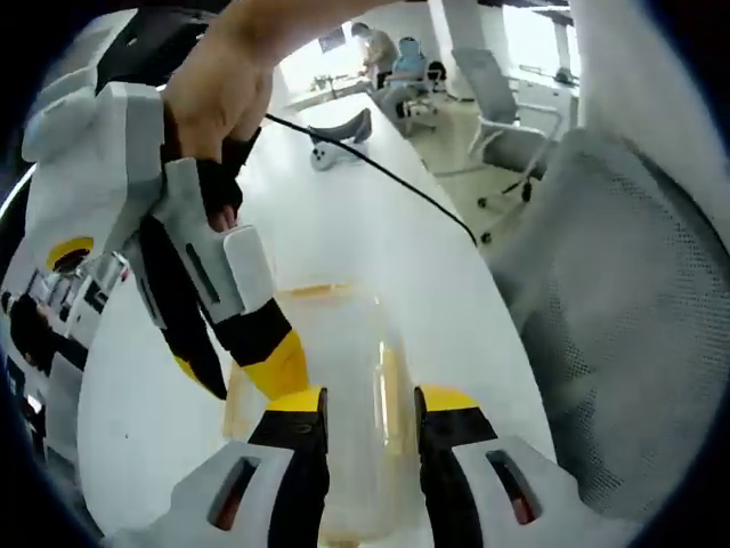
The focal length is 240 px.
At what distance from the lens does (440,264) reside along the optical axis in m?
0.258

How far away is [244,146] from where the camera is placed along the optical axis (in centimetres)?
11.4

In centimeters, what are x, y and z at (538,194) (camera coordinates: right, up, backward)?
(15.1, 7.2, -17.2)

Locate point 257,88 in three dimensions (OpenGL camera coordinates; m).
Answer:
(-0.060, 0.098, -0.088)

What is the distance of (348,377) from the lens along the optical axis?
0.661ft

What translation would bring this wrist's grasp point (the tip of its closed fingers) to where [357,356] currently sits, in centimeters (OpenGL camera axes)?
(-1.0, -2.5, -8.8)

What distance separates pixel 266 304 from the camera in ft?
0.296

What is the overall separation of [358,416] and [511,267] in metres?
0.202

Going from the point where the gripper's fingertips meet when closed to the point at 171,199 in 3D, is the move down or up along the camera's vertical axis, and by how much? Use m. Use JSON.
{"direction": "up", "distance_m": 0.077}

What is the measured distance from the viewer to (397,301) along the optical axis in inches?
9.50

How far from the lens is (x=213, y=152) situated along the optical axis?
0.249 ft

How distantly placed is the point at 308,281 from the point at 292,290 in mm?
23

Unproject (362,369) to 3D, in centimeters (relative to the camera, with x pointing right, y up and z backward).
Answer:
(-0.8, -8.4, -20.4)

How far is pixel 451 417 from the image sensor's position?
2.86 inches

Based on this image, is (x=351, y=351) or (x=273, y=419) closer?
(x=273, y=419)

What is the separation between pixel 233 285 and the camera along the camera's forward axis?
0.073 metres

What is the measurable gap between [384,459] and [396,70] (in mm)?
3071

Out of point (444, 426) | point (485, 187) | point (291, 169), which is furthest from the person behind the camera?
point (485, 187)

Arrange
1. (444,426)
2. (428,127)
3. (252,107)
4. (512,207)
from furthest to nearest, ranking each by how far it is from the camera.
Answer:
(428,127) → (512,207) → (252,107) → (444,426)

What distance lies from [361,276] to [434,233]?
106 millimetres

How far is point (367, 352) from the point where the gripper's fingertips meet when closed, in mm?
91

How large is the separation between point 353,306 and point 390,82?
2858mm

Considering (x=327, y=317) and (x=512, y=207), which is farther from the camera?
(x=512, y=207)

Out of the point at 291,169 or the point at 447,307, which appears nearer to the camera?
the point at 447,307

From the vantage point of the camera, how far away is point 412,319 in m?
0.225

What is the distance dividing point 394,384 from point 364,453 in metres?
0.066

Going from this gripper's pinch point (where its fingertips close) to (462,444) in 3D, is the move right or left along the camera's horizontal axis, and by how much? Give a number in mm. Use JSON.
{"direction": "right", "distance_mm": 30}
